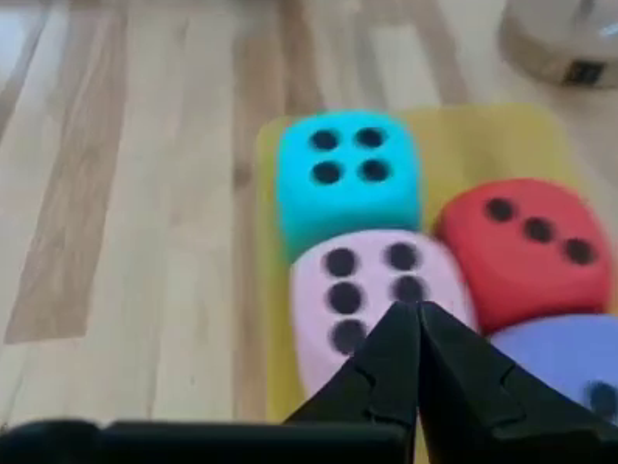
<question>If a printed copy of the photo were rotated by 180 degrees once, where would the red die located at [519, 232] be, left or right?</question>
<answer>left</answer>
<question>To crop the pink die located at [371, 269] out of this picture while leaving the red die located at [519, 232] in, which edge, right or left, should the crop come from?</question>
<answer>left</answer>
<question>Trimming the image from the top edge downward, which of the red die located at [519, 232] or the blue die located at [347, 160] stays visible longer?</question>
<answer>the red die</answer>
